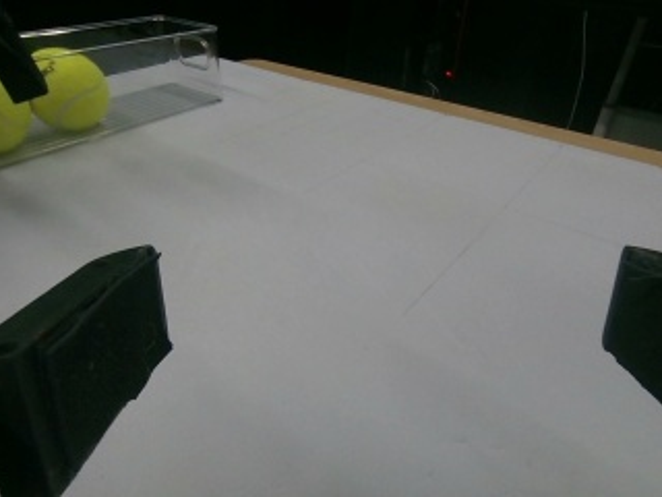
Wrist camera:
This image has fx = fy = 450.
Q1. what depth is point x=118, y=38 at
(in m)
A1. around 0.461 m

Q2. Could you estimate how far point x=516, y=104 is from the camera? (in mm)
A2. around 1579 mm

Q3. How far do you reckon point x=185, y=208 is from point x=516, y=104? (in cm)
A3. around 156.3 cm

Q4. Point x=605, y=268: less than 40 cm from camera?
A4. yes

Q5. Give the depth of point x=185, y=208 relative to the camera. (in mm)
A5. around 302 mm

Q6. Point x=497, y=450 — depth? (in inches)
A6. around 6.4 in

